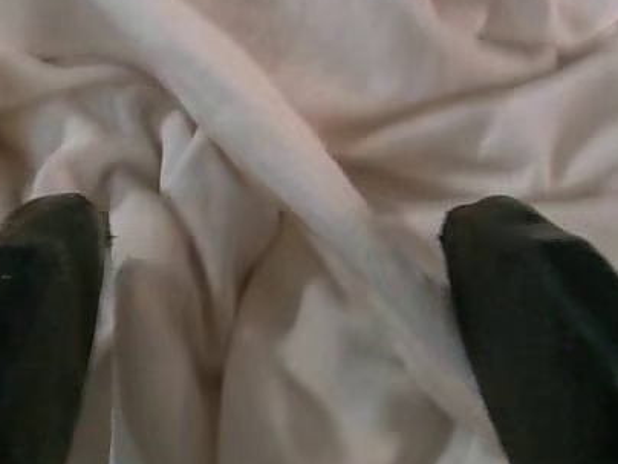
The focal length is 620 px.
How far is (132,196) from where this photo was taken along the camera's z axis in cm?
11.7

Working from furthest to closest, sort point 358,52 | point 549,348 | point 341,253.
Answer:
point 358,52, point 341,253, point 549,348

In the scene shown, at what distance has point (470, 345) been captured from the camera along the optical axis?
0.289ft

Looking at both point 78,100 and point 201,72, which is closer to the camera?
point 201,72

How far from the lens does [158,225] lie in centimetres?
11.2

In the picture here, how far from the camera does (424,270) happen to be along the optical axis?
95 millimetres

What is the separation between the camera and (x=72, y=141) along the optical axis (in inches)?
4.82

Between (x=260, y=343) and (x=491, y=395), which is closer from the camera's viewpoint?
(x=491, y=395)

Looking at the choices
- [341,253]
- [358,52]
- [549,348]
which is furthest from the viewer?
[358,52]

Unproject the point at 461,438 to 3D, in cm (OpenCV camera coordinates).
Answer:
(2.4, 3.3, 10.2)

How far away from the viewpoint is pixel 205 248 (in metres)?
0.112

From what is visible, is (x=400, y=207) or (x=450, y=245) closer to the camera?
(x=450, y=245)

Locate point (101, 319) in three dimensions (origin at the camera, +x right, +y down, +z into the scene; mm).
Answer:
(-32, 13, 94)

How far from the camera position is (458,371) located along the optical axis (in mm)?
93

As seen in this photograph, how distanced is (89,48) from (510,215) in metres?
0.090

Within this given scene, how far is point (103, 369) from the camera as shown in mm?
97

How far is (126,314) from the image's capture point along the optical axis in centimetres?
10.1

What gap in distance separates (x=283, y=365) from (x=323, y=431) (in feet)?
0.040

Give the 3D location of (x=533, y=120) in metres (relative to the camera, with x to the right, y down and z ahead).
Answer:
(0.041, -0.021, 0.118)

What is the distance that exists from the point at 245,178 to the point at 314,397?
1.54 inches

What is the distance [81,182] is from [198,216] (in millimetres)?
27

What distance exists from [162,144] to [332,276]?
42mm
